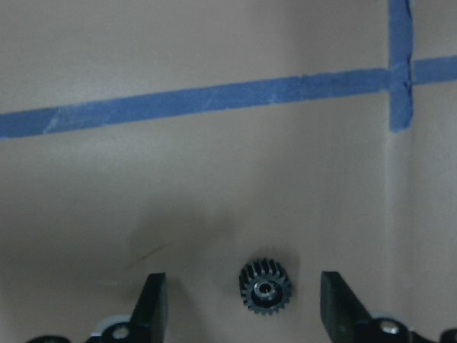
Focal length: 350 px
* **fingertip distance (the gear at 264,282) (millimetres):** 12
